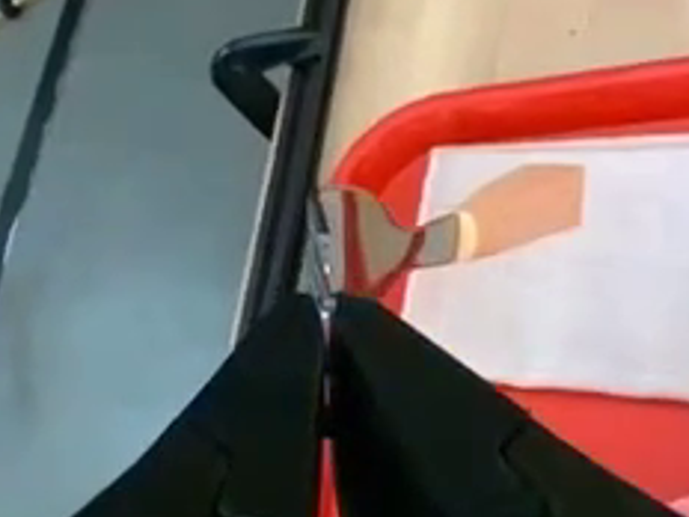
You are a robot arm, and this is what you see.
1. Of the two, the spot at pixel (54, 242) and the spot at pixel (337, 19), which one is farther back?
The spot at pixel (54, 242).
2. What distance separates the spot at pixel (645, 245) from the camera? No need to be exact.
Approx. 45 cm.
3. Distance of the spot at pixel (1, 265) from the lens? No need to be exact.
Approx. 195 cm.
4. The spot at pixel (176, 4) and the spot at pixel (565, 426): which of them is farther from the lens?
The spot at pixel (176, 4).
